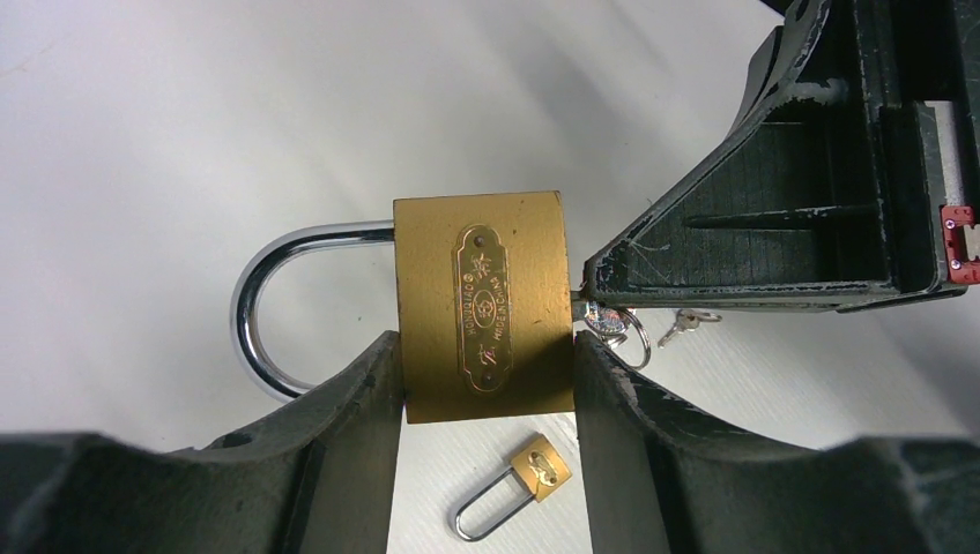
Set the gripper width for the brass padlock at x=481, y=254: how wide is it? Use cm.
4.8 centimetres.
dist the brass padlock at x=481, y=254 to the small key at x=689, y=320? Use cm.
22.9 centimetres.
Depth estimate for the brass padlock at x=481, y=254, please. Use cm.
14.2 centimetres.
How far away does the small key at x=689, y=320 sit from the point where this was shot? Use cm.
32.7 centimetres.
